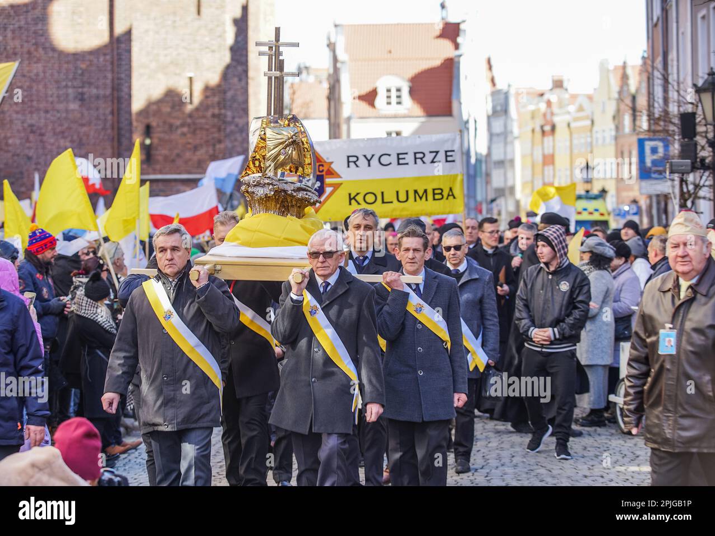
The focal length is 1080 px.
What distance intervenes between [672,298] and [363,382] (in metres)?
1.88

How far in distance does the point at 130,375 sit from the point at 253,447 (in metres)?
1.38

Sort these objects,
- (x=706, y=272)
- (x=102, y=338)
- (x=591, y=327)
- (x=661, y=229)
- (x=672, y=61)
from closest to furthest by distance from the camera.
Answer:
(x=706, y=272), (x=102, y=338), (x=591, y=327), (x=661, y=229), (x=672, y=61)

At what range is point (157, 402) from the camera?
6.55 meters

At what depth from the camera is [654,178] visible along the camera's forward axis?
21.0 m

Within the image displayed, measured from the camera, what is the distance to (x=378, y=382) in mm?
6555

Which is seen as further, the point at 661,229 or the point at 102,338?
the point at 661,229

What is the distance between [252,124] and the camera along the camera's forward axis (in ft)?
26.7

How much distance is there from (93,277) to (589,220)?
108 feet

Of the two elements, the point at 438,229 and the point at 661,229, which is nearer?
the point at 438,229

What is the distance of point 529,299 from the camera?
9.95 meters

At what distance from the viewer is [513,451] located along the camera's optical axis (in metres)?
10.1

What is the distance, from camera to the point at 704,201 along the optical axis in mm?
25660

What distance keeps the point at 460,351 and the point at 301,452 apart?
1.41 m

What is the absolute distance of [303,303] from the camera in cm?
653

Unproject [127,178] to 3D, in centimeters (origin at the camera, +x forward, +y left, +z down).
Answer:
(1258, 268, -104)

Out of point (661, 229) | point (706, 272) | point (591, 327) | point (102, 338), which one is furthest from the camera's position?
point (661, 229)

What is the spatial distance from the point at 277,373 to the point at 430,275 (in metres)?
1.36

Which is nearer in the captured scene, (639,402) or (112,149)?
(639,402)

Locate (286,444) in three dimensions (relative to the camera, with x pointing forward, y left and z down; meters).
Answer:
(8.51, 0.56, 1.39)

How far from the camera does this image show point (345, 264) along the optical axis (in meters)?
7.57

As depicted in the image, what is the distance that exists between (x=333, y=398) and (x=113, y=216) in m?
6.79

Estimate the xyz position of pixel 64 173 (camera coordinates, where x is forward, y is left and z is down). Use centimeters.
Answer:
(1201, 326, -105)
